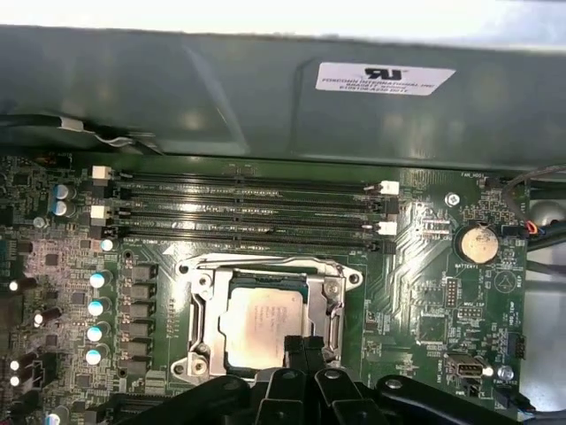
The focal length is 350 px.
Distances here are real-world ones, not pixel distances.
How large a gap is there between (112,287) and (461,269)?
0.194 meters

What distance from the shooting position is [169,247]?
194 mm

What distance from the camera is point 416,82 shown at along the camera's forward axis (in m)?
0.084

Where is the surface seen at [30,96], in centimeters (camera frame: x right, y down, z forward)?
(-8.6, -4.1, 12.0)

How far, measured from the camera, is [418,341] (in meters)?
0.194

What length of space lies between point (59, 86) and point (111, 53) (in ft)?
0.129

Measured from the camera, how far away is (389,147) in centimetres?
15.4

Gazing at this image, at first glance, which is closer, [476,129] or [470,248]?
[476,129]

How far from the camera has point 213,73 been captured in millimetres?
90

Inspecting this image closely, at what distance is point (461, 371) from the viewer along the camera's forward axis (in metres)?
0.183

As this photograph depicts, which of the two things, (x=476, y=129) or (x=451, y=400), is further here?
(x=476, y=129)

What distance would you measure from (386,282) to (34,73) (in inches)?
7.00

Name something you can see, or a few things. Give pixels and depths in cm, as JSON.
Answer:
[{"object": "green motherboard", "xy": [424, 292], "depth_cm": 19.4}, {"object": "cpu cover", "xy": [265, 268], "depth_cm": 19.2}]

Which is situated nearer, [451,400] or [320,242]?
[451,400]

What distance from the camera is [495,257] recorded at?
193 mm

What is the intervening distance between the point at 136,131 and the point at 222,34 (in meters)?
0.114

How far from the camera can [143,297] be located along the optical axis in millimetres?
188

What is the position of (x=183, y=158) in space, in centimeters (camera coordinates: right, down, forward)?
(-5.4, -3.2, 19.4)
